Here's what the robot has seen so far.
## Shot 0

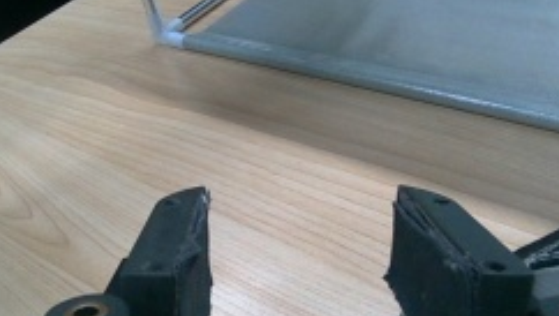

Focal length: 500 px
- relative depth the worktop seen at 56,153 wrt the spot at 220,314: 0.12 m
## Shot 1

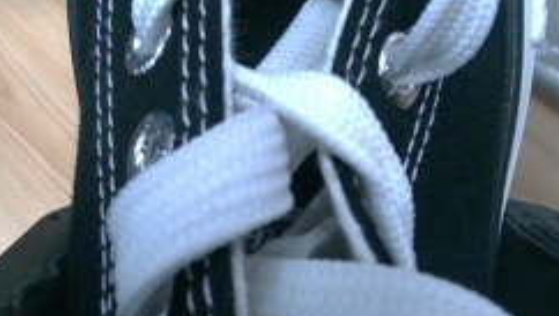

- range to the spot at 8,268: 0.07 m
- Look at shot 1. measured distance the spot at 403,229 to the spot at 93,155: 0.04 m
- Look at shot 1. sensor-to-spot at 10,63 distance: 0.29 m
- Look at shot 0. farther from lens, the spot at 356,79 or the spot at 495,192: The spot at 356,79
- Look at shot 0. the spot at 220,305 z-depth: 0.21 m
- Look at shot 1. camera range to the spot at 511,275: 0.08 m
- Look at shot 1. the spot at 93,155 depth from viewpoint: 0.06 m
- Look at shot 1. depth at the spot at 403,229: 0.06 m
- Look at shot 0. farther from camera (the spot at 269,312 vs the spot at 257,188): The spot at 257,188
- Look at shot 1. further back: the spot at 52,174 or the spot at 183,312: The spot at 52,174
